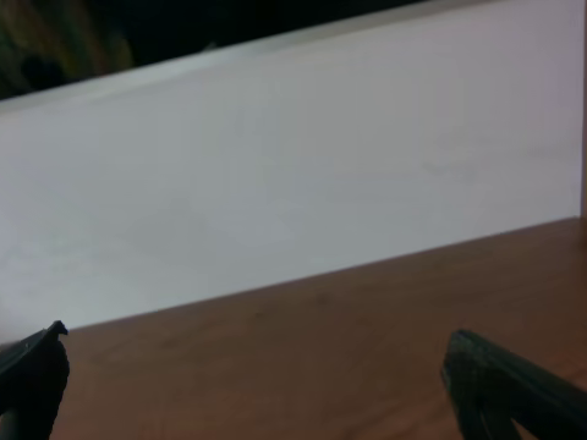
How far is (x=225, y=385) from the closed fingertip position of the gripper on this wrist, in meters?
0.397

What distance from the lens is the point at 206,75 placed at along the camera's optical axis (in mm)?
552

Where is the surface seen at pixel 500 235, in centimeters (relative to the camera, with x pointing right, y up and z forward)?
(34.4, -2.5, 70.1)

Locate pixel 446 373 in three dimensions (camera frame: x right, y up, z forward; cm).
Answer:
(3.7, -3.7, 10.0)

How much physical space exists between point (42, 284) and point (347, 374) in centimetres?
49.6

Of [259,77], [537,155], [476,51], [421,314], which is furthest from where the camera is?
[537,155]

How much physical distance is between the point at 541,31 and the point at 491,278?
0.365 meters

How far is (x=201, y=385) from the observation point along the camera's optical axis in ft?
1.505

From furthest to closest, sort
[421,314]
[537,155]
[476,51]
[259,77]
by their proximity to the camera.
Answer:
[537,155] → [476,51] → [259,77] → [421,314]

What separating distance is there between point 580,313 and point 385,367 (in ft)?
0.764

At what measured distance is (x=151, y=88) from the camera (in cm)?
54.5

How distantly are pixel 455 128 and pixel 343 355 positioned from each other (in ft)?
1.271

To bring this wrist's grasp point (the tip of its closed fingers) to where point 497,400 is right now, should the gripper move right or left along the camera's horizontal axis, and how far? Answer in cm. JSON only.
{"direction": "right", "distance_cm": 5.0}

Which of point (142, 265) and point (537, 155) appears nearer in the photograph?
point (142, 265)

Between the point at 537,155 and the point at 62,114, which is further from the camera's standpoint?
the point at 537,155

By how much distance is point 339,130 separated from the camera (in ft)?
1.986

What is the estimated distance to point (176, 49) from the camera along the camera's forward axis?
1.881ft

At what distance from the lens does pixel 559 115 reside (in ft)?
2.142

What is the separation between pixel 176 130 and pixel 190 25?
0.156 meters

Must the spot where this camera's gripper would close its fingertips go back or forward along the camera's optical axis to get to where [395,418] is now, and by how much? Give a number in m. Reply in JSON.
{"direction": "forward", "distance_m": 0.283}

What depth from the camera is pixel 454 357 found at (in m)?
0.097

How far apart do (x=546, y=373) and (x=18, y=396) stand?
3.92 inches

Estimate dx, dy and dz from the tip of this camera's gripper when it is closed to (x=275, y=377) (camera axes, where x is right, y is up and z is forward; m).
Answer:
(-0.011, -0.145, 0.360)

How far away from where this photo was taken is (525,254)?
625mm

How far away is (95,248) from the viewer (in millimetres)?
598

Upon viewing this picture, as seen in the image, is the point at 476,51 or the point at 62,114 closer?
the point at 62,114

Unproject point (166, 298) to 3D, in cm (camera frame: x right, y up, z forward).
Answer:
(-21.1, -13.1, 64.1)
